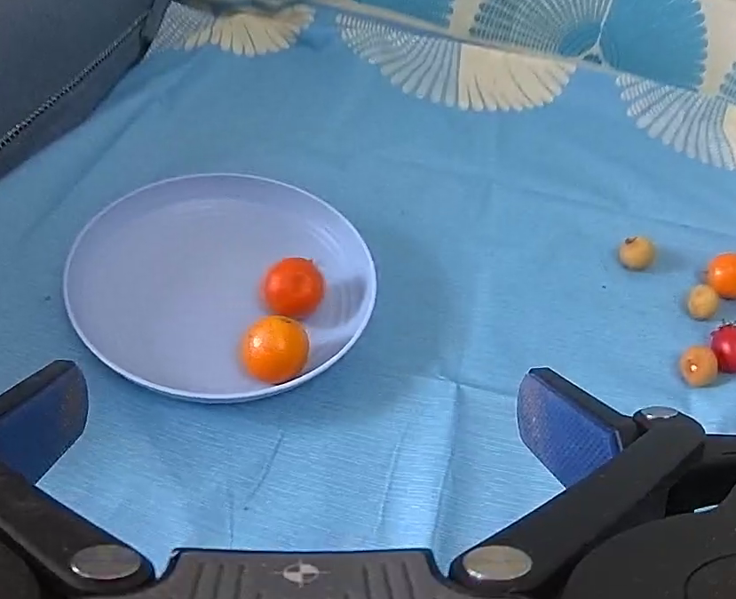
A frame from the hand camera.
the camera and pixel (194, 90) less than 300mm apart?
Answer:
No.
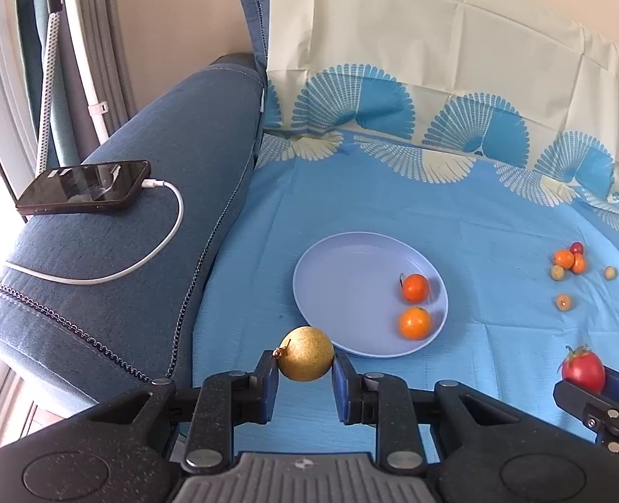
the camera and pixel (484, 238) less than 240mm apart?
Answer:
No.
